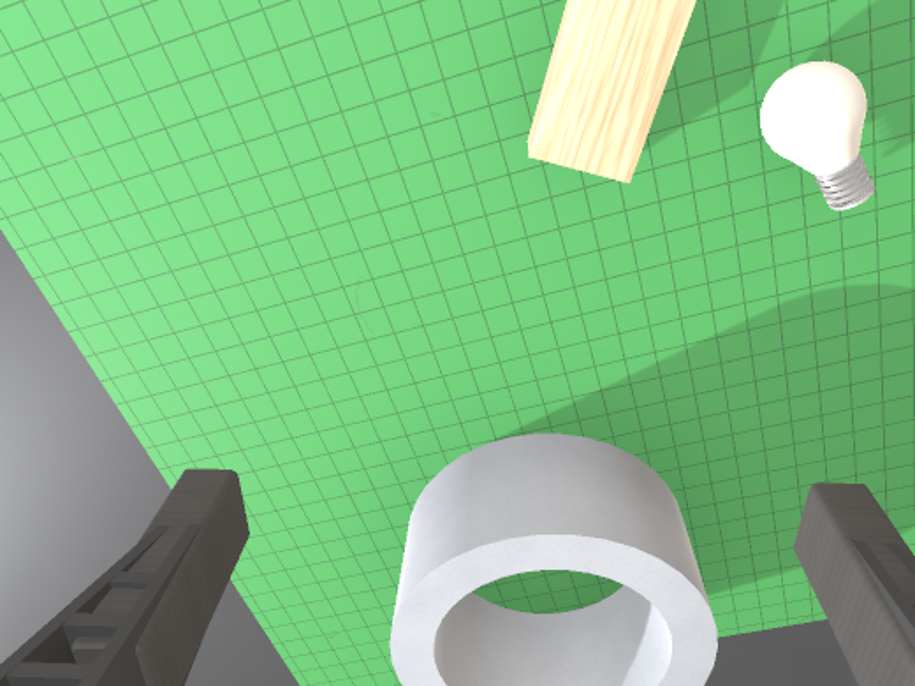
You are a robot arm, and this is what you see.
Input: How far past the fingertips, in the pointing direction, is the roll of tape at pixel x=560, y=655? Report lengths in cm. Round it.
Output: Approx. 9 cm.
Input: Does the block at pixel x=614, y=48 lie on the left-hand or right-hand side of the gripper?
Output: I'm going with right.
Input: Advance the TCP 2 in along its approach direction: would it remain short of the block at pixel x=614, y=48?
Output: yes
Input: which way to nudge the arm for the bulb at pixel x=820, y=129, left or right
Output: Right, as far as I can tell.
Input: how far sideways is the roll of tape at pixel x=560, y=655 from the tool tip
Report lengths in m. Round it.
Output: Something like 0.02 m right.
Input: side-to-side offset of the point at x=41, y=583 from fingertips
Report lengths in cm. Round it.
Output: Close to 19 cm left.
